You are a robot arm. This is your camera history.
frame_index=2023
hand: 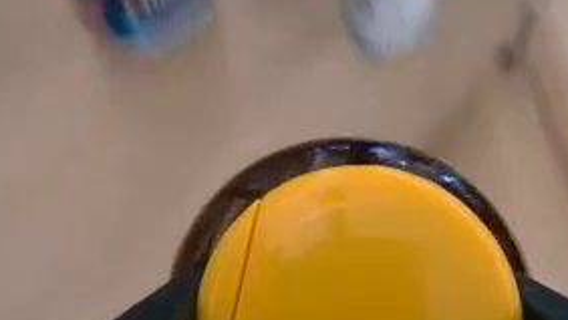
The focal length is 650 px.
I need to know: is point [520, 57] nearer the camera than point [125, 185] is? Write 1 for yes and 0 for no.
0

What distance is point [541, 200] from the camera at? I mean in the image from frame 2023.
34.7 cm

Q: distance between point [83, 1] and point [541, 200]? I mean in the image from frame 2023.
25.1 cm

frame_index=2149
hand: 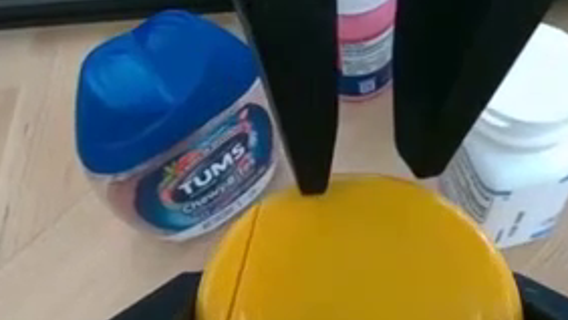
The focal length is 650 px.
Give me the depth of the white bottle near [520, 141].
19.6 cm

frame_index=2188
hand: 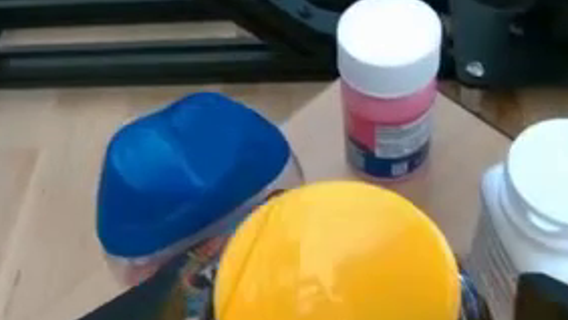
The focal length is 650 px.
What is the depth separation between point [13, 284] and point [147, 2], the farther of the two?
8.3 cm

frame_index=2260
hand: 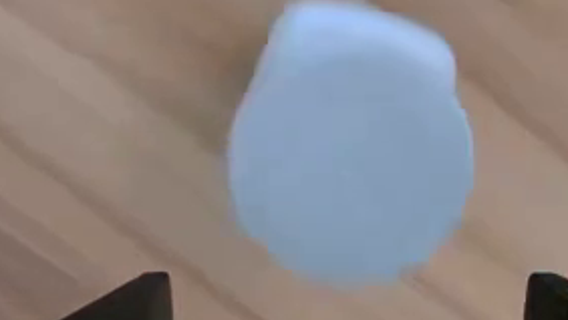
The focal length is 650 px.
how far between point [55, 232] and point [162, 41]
6.5 cm

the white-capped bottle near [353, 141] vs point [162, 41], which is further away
point [162, 41]

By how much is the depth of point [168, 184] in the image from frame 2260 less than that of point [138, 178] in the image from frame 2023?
12.1 cm

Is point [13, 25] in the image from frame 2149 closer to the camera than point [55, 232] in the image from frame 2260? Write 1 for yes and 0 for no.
0

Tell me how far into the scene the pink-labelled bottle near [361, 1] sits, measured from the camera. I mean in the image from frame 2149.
25.2 cm

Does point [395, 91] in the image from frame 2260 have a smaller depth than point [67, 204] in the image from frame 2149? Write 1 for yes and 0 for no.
1

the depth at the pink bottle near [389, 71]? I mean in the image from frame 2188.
24.2 cm

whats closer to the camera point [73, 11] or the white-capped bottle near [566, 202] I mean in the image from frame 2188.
the white-capped bottle near [566, 202]

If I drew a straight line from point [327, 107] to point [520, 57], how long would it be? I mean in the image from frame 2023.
14.2 cm

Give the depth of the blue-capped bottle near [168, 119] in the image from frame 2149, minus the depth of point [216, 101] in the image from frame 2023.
-11.5 cm

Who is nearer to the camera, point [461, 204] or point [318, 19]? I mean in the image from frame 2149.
point [318, 19]

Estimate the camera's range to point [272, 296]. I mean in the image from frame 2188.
11.9 cm

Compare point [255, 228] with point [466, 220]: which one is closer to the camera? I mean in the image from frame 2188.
point [255, 228]

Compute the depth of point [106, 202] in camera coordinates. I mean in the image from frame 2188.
21.2 cm

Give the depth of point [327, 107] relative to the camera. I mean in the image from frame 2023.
32.5 cm

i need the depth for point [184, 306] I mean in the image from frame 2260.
19.9 cm

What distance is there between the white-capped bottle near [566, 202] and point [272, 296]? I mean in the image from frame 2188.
10.4 cm

